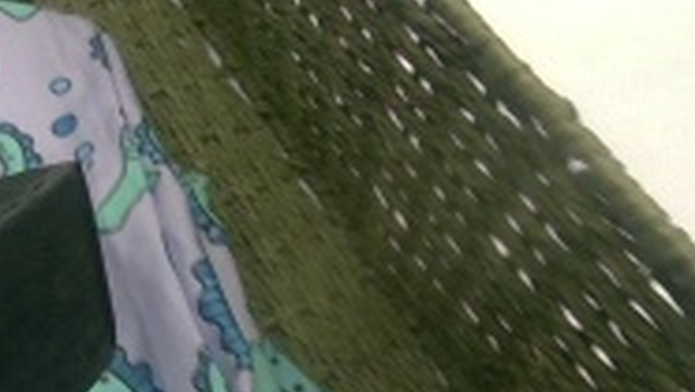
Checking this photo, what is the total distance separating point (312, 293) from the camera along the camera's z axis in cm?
25.6

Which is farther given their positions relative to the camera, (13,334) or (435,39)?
(435,39)

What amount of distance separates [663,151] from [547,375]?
15.0cm

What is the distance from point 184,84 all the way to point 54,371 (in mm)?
234

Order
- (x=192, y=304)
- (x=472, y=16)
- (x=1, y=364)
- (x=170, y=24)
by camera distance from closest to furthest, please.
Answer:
(x=1, y=364) < (x=472, y=16) < (x=192, y=304) < (x=170, y=24)

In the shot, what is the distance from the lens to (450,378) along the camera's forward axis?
0.24m

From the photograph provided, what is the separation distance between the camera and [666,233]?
13.4 cm

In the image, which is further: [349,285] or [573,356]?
[349,285]

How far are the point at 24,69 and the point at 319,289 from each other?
0.12 metres

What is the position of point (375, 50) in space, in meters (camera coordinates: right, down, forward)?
(0.008, -0.035, 0.204)

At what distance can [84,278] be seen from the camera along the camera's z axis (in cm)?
8.6

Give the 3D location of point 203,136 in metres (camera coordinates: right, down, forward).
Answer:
(-0.048, -0.020, 0.293)

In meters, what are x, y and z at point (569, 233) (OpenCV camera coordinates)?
(0.044, 0.007, 0.158)

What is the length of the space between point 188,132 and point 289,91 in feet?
0.14

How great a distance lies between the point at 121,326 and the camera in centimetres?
21.8

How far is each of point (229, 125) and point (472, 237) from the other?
0.13 m

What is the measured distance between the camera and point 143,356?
0.696 ft

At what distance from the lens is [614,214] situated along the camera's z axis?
14.4 cm

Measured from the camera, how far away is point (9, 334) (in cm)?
7.6

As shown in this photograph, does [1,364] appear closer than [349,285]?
Yes

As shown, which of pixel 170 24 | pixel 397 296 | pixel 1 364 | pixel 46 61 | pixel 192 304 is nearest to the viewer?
pixel 1 364

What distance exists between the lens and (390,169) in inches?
8.75

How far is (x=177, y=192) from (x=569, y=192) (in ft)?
0.40
